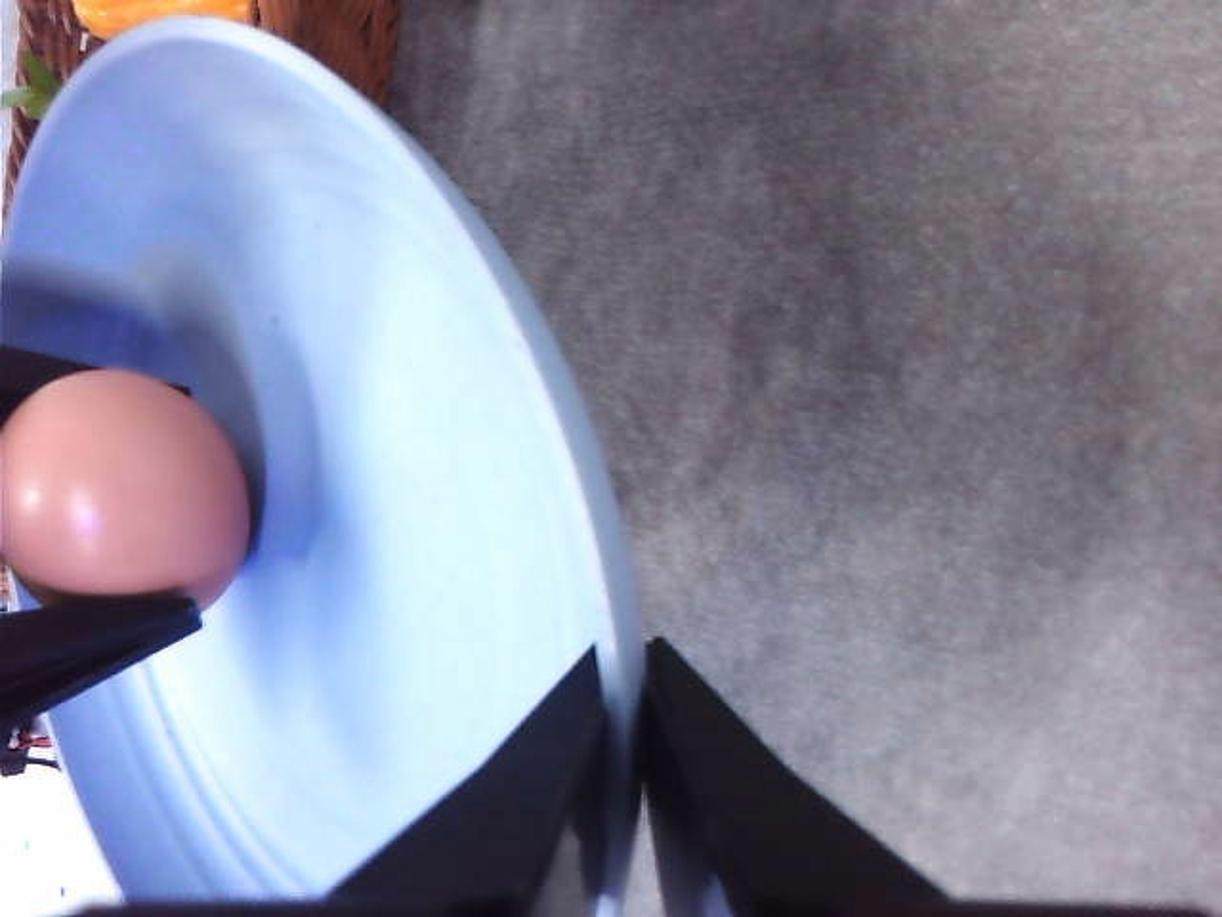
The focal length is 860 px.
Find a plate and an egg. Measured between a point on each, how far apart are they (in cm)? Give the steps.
Plate: pixel (243, 239), depth: about 16.9 cm
Egg: pixel (125, 501), depth: about 16.3 cm
Gap in the image plane: about 5.4 cm
Depth gap = 16.9 - 16.3 = 0.6 cm
Straight-line distance = sqrt(gap in the image plane^2 + depth gap^2) = sqrt(5.4^2 + 0.6^2) = 5.4 cm
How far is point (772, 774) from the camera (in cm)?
8.4
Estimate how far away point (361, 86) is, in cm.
28.7
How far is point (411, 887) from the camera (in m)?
0.066
